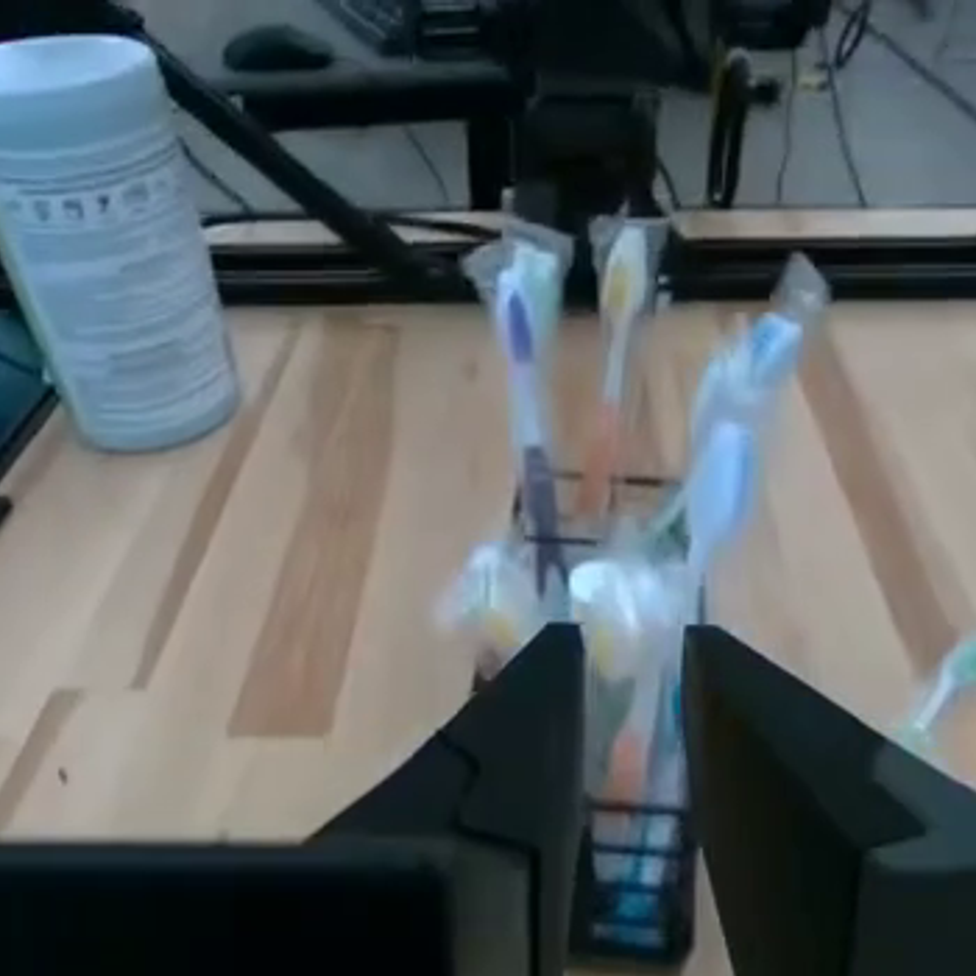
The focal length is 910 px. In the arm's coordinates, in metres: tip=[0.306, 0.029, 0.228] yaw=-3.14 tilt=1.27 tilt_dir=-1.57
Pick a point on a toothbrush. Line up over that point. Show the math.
Toothbrush: pixel (966, 670)
Where the gripper would land: below the picture
Offset right in the picture ≈ 0.177 m
Offset up in the picture ≈ 0.204 m
Picture right, in the arm's axes = (cos(yaw), sin(yaw)) = (cos(-3.14), sin(-3.14)) = (-1.000, -0.002)
Picture up, in the arm's axes = (-sin(yaw), cos(yaw)) = (0.002, -1.000)
Move = offset right * picture right + offset up * picture up = 0.177 * (-1.000, -0.002) + 0.204 * (0.002, -1.000) = (-0.177, -0.204) m
Goal = tip + move = (0.306, 0.029) + (-0.177, -0.204) = (0.129, -0.175) m
Distance to move = sqrt((-0.177)^2 + (-0.204)^2) = 0.270 m
Already lined up (within 0.02 m)? 0.270 >= 0.02, so no
